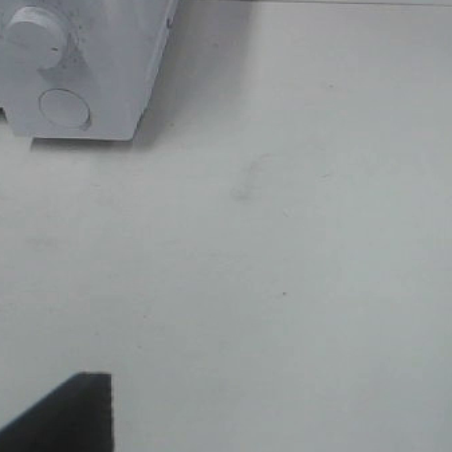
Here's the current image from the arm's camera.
Input: Which way along the left-right axis of the frame is the round button seen at (65, 109) from the hand?
Options: left | right
Output: left
Input: Quick one: left or right to line the gripper up with the microwave seen at (43, 35)?
Options: right | left
Output: left
Input: Should the round button seen at (65, 109) go down or up in the frame in order to reach the microwave seen at (43, 35)?
Options: up | down
Output: up
